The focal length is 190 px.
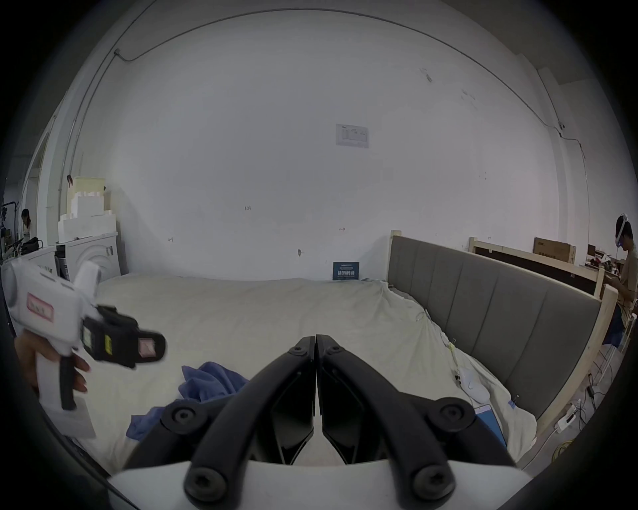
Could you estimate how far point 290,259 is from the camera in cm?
122.2

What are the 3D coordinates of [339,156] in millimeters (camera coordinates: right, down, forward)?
(128, -644, 1118)

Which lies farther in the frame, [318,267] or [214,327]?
[318,267]

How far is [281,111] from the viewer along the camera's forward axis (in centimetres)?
102.0

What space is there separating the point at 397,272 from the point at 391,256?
0.447 ft

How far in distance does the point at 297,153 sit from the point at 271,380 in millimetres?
1257

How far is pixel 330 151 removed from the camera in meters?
1.109

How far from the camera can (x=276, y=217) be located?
116.7cm

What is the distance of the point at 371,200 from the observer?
1190mm

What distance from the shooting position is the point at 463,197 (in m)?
1.229

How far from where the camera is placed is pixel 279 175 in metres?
1.116

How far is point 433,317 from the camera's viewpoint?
0.648 m

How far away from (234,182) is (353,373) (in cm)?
129.2

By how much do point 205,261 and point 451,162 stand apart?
2.032 meters

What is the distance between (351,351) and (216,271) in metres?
1.074

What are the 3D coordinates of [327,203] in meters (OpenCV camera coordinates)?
(0.053, -0.333, 1.175)

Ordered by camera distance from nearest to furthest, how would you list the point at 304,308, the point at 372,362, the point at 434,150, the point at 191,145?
the point at 372,362
the point at 304,308
the point at 191,145
the point at 434,150

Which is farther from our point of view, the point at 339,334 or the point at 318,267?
the point at 318,267

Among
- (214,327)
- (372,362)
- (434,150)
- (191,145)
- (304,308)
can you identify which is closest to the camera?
(372,362)

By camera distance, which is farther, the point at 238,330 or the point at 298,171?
the point at 298,171

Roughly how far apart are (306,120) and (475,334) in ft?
4.668

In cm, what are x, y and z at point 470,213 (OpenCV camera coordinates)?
(129.1, -36.3, 126.0)

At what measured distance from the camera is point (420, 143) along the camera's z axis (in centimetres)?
112.4
